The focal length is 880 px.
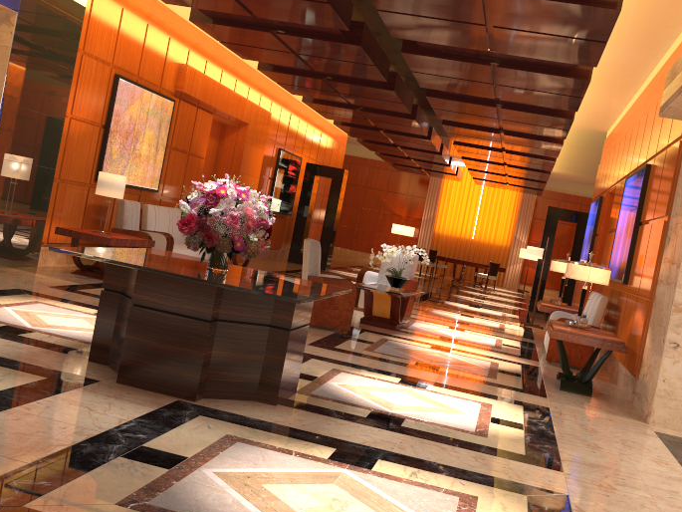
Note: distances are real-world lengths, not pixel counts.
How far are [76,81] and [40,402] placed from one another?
22.8 feet

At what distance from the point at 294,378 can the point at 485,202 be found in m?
26.9

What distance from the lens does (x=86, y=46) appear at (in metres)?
10.8

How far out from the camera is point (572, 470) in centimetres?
543

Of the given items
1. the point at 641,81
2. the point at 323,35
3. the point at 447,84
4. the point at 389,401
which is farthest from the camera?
the point at 641,81

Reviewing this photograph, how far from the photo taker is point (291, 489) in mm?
3995

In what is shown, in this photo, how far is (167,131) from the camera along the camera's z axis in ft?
44.4

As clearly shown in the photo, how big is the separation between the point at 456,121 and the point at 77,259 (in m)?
7.20

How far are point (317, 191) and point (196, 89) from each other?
33.6ft

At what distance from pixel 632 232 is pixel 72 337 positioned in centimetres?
675

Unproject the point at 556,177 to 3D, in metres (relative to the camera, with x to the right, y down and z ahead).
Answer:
(7.60, -2.77, 31.15)

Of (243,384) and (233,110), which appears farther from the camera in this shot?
(233,110)

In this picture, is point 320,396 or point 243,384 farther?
point 320,396

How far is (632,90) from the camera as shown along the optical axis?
14110 millimetres

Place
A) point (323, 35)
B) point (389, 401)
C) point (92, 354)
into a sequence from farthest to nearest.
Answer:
1. point (323, 35)
2. point (389, 401)
3. point (92, 354)

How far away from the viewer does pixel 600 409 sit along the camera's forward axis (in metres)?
8.01

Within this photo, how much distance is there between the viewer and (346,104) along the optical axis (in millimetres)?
16182

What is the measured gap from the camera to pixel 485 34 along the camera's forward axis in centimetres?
855

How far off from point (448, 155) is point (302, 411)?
1834 centimetres

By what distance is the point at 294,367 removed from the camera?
5903 mm

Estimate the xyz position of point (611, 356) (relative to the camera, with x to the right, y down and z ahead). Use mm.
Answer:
(3377, 1246, 11045)

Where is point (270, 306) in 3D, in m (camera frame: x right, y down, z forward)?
(-0.45, 0.32, 5.60)

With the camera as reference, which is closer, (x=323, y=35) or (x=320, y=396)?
(x=320, y=396)
